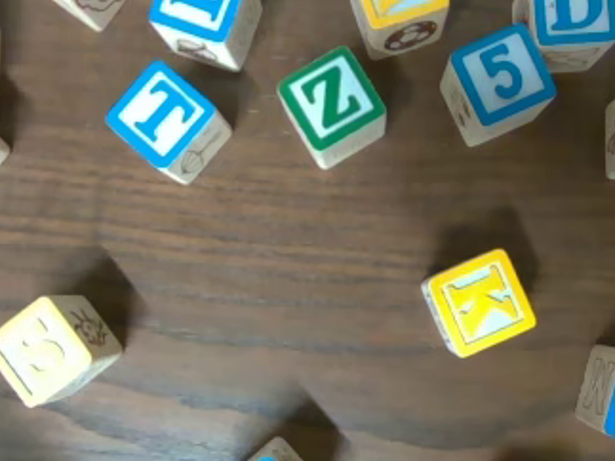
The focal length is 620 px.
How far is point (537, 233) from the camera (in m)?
0.249
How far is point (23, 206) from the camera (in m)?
0.252
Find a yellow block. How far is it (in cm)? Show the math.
Position in the image: (476, 298)
Edges: (436, 323), (520, 285)
Size in pixels = √((520 - 436)² + (323 - 285)²) = 92 px
True size ≈ 3.2 cm
Depth = focal length · true size / size in pixels = 620 · 3.2 / 92 = 21.6 cm
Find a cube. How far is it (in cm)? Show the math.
Position in the image: (52, 347)
Edges: (23, 309), (81, 385)
Size in pixels = √((81 - 23)² + (385 - 309)²) = 96 px
True size ≈ 3.4 cm
Depth = focal length · true size / size in pixels = 620 · 3.4 / 96 = 22.0 cm
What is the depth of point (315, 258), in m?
0.250
